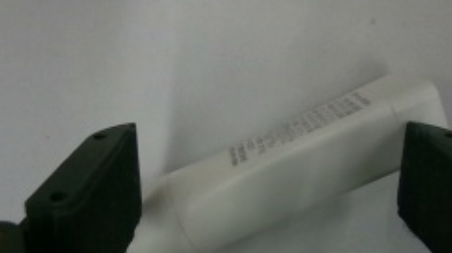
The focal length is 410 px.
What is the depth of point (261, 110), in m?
0.123
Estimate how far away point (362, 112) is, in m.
0.101
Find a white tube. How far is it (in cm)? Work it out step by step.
Location: (222, 199)
Opposite edges: (262, 136), (296, 212)
Size in pixels = sqrt((296 - 262)^2 + (212 - 136)^2) = 83 px
Physical size ≈ 2.2 cm
Distance from the camera = focal length * physical size / size in pixels = 410 * 2.2 / 83 = 10.9 cm
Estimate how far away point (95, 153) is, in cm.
8.0
